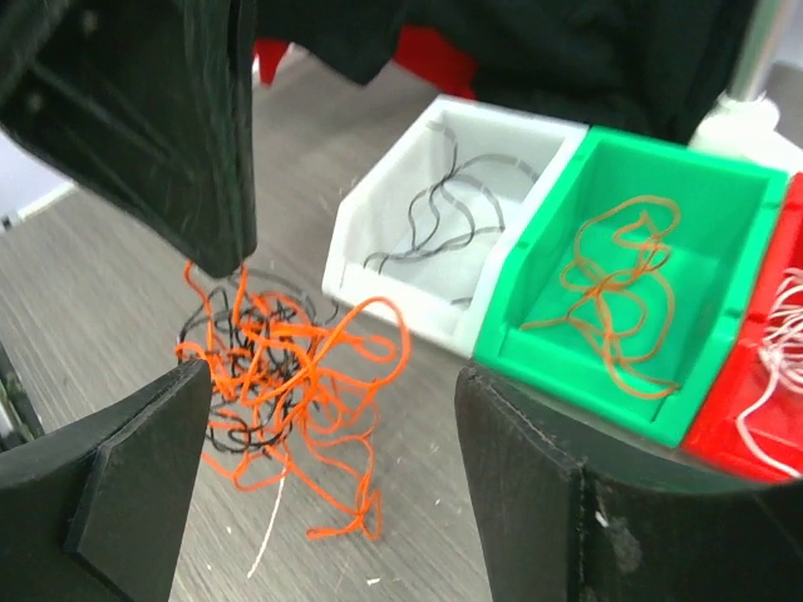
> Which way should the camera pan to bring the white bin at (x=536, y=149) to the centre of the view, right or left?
right
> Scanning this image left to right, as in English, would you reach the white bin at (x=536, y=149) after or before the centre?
after
